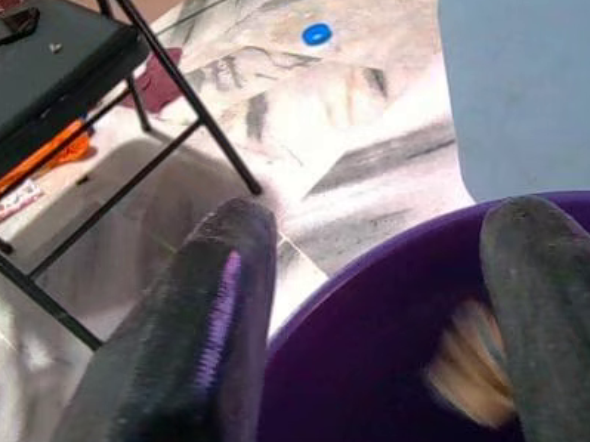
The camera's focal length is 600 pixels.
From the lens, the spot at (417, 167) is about 108 centimeters away.
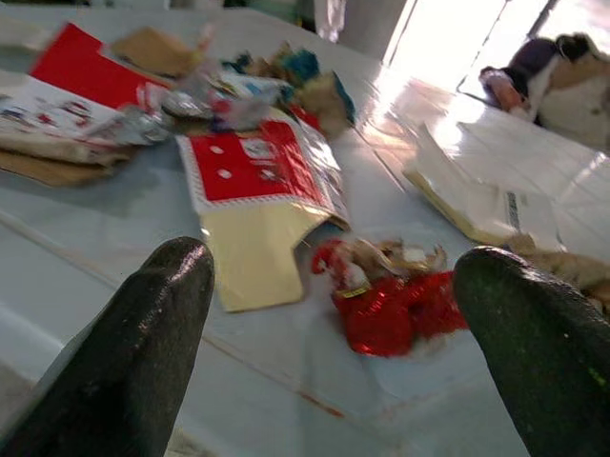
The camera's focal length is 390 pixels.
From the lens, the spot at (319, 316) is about 19 centimeters away.
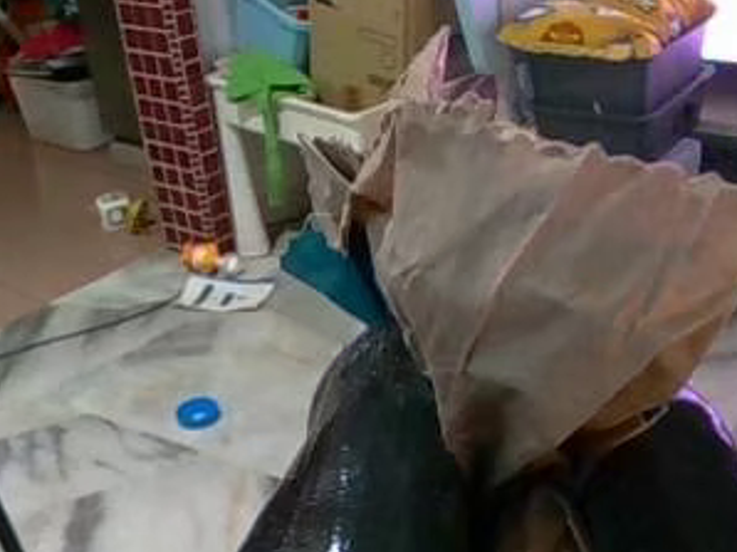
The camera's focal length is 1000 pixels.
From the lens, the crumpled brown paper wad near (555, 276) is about 7 centimeters away.
